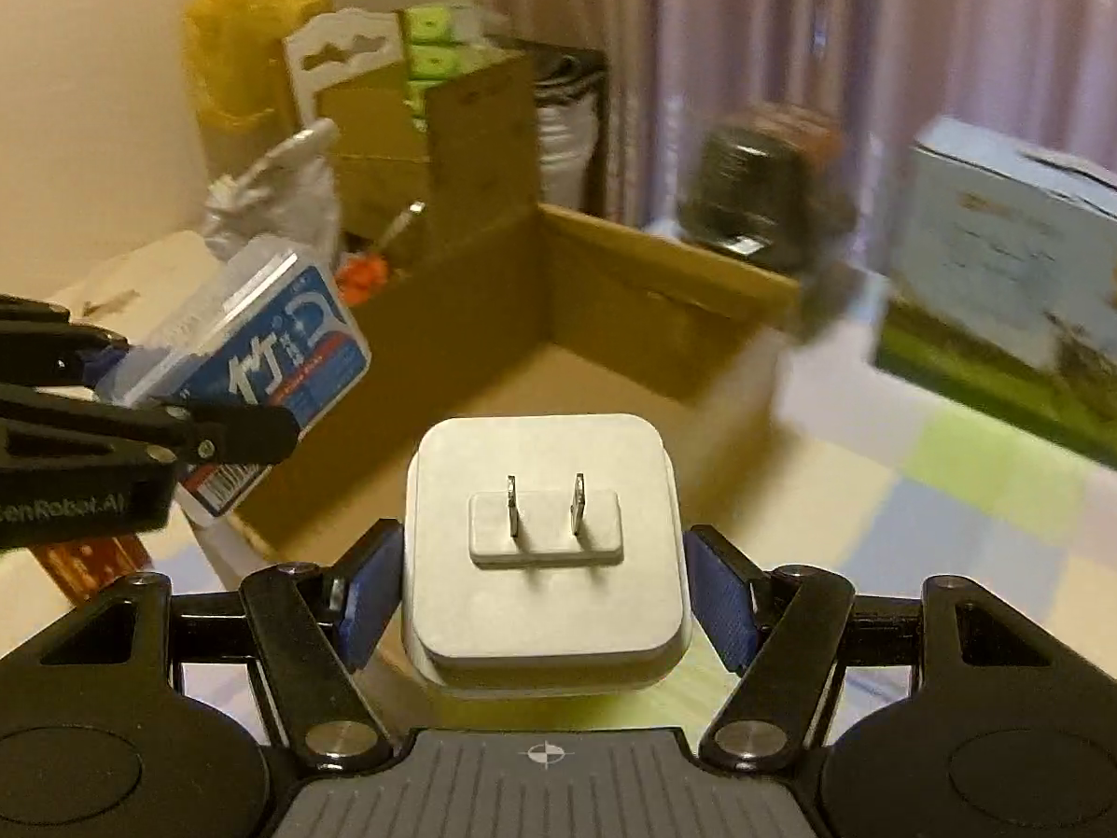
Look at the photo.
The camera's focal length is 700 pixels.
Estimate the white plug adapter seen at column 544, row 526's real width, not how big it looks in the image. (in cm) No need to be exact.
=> About 5cm
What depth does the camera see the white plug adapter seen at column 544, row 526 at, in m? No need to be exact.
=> About 0.12m
